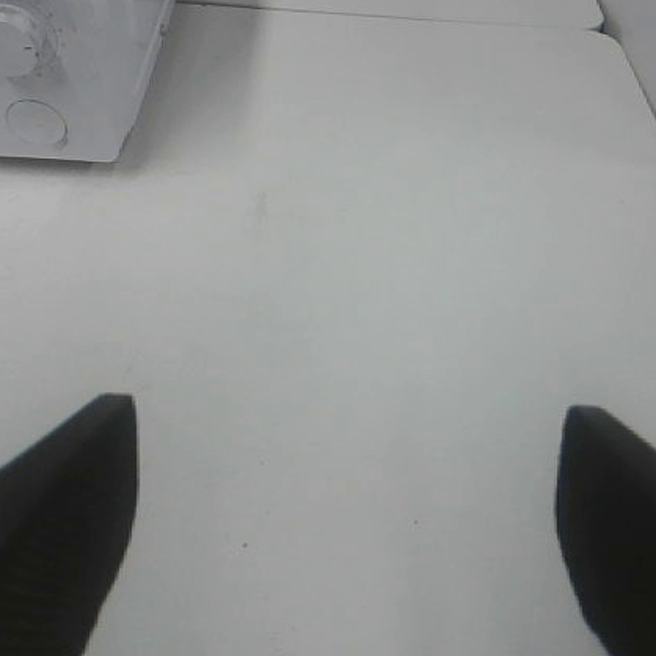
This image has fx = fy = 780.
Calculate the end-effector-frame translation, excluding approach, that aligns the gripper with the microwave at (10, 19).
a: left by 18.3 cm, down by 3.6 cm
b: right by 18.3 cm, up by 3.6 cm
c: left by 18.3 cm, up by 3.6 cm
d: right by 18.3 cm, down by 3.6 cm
c: left by 18.3 cm, up by 3.6 cm

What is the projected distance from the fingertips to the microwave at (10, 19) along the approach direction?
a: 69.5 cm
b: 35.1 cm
b: 35.1 cm

